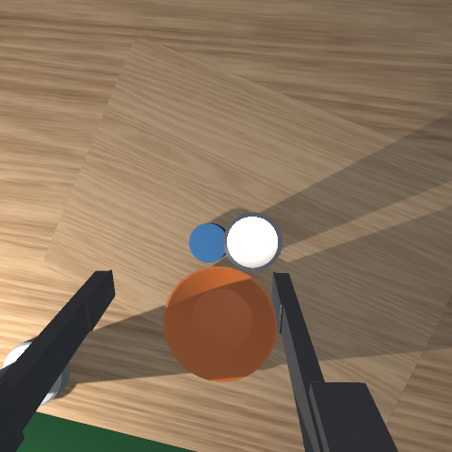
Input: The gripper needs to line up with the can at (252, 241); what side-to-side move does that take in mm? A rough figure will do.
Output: right 40
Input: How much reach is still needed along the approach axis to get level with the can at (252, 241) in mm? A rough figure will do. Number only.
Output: 95
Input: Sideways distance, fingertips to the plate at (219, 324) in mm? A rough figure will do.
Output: right 4
